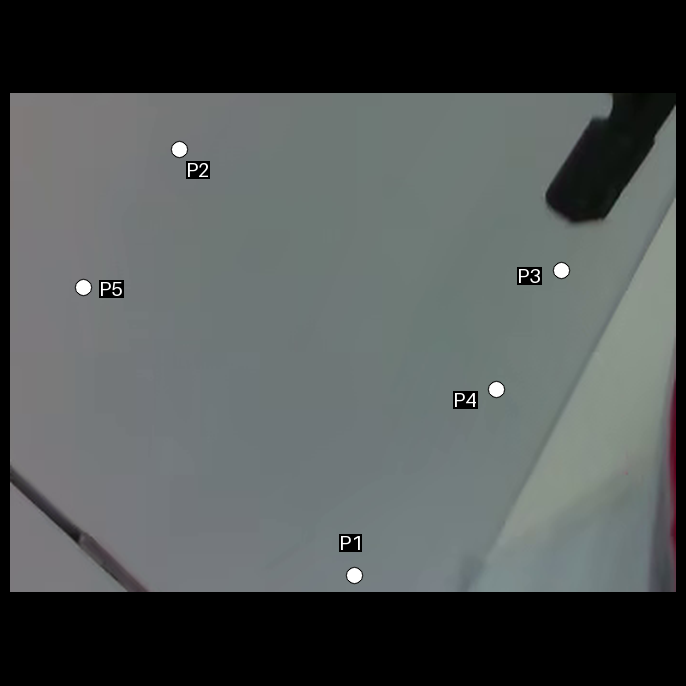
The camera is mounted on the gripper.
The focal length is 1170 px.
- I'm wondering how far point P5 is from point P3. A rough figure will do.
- Around 25 centimetres.
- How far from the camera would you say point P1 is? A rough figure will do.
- About 44 centimetres from the camera.
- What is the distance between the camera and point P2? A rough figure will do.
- Around 39 centimetres.
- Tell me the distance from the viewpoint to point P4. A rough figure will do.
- The depth is 50 centimetres.
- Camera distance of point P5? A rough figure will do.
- Roughly 37 centimetres from the viewpoint.
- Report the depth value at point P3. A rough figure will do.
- Looks like 54 centimetres.
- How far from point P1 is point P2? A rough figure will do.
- Around 17 centimetres, point to point.
